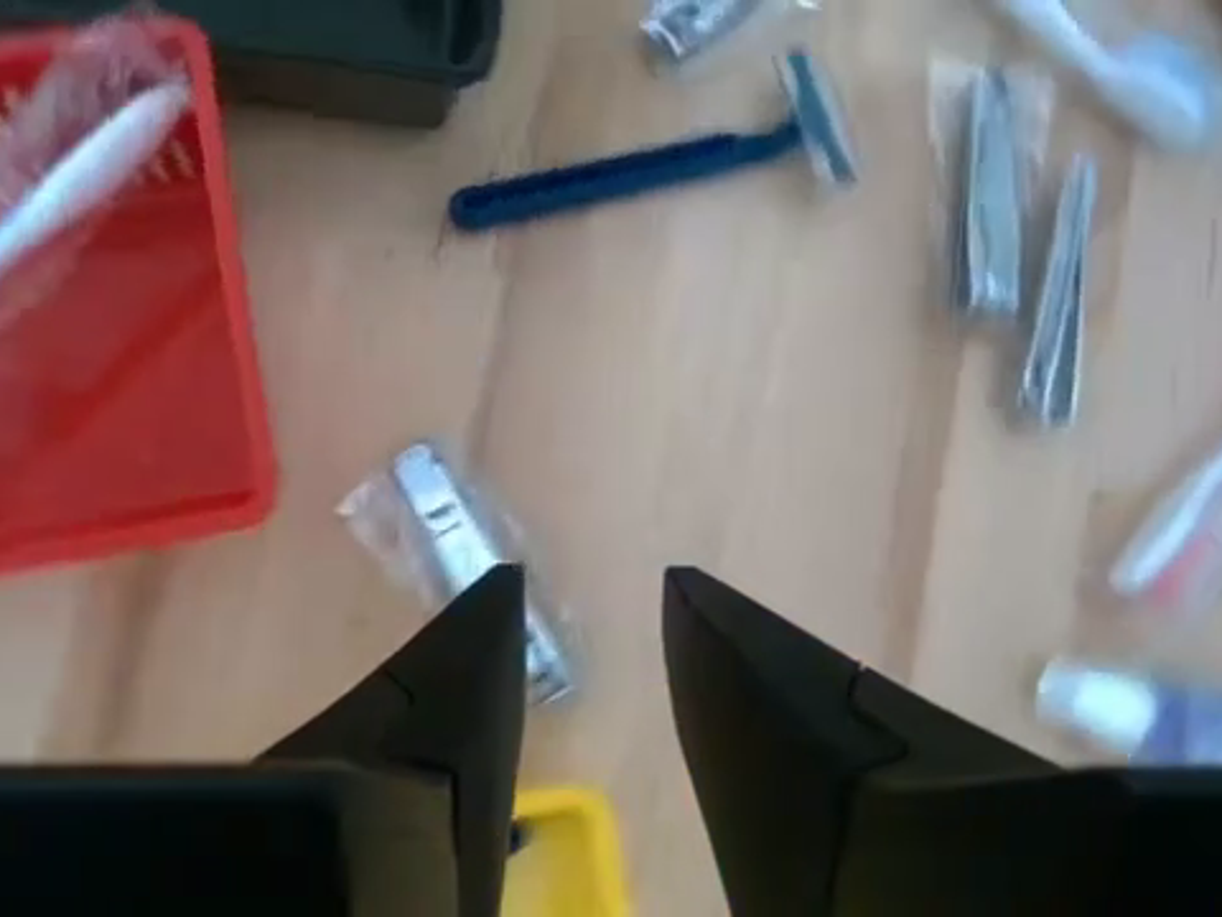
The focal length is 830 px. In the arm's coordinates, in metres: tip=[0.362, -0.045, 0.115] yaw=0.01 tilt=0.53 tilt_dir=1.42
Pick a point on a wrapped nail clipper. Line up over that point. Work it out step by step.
Wrapped nail clipper: at (462, 554)
Where the gripper would land: (525, 610)
Error right in the image ≈ -0.018 m
Error up in the image ≈ 0.015 m
Image right, in the arm's axes = (cos(yaw), sin(yaw)) = (cos(0.01), sin(0.01)) = (1.000, 0.010)
Image up, in the arm's axes = (-sin(yaw), cos(yaw)) = (-0.010, 1.000)
Move = error right * image right + error up * image up = -0.018 * (1.000, 0.010) + 0.015 * (-0.010, 1.000) = (-0.018, 0.015) m
Goal = tip + move = (0.362, -0.045) + (-0.018, 0.015) = (0.344, -0.030) m
Distance to move = sqrt((-0.018)^2 + 0.015^2) = 0.023 m
Lined up before the move (within 0.02 m)? 0.023 >= 0.02, so no
